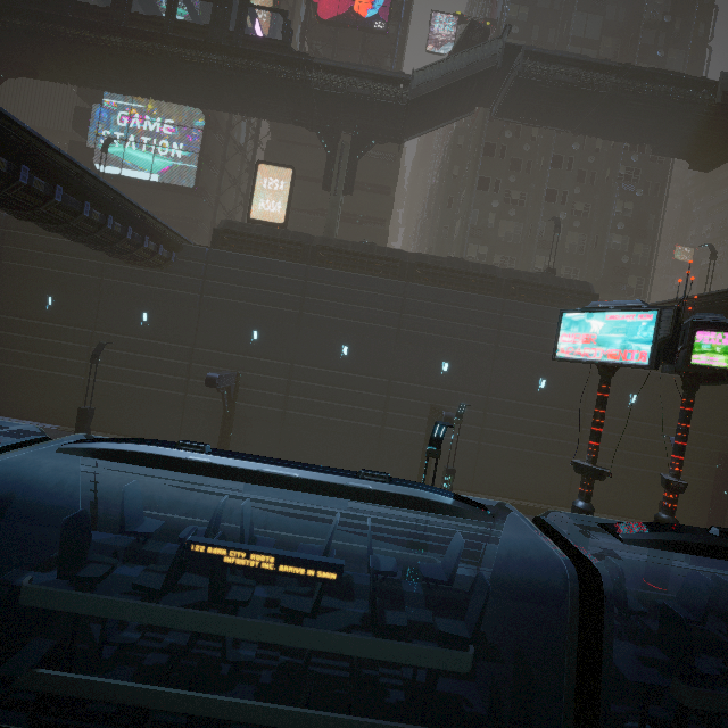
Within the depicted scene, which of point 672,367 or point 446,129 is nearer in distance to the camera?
point 672,367

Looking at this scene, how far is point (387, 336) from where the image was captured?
21875 millimetres

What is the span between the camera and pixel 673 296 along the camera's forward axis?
6688 cm

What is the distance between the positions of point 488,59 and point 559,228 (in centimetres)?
1142

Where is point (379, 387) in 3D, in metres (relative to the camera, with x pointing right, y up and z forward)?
(0.92, -1.40, 21.91)

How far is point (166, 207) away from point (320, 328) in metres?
21.5

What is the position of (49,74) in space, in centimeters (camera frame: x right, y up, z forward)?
(-2237, 2059, 2589)

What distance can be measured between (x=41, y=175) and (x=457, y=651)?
1772 centimetres

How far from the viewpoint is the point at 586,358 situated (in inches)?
397

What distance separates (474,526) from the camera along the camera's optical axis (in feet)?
56.4

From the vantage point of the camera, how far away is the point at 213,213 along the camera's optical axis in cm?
3272

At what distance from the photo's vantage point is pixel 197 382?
21.8m

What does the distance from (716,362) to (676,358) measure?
0.85 metres

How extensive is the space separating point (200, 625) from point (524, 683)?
4.57 metres

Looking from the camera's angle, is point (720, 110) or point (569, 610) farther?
point (720, 110)

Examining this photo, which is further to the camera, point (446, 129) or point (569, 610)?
point (446, 129)

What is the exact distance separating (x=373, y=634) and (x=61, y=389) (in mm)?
24978

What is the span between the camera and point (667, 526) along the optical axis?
569cm

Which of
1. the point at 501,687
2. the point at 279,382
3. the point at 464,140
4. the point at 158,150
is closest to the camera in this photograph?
the point at 501,687

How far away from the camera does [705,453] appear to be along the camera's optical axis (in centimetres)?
2225

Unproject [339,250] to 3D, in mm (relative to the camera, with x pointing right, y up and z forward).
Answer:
(-1500, 6943, 22328)

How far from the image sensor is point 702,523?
73.9 ft

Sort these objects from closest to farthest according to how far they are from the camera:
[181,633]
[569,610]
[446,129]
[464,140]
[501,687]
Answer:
[569,610] < [501,687] < [181,633] < [464,140] < [446,129]
